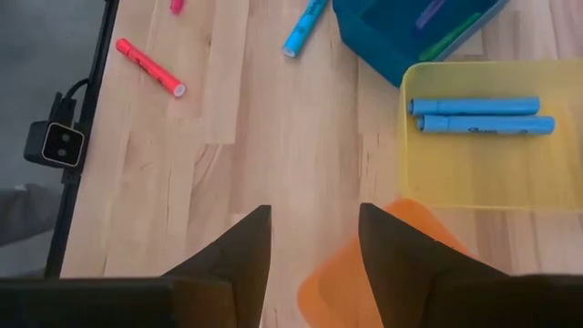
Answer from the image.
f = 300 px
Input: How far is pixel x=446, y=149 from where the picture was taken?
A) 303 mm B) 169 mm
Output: A
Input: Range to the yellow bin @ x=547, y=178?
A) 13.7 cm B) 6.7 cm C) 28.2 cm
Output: C
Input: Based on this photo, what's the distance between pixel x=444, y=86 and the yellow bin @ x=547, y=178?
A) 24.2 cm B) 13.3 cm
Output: B
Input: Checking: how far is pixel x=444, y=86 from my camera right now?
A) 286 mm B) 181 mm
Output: A
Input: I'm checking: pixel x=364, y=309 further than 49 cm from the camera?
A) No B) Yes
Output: A
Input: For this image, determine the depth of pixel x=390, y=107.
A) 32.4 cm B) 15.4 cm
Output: A
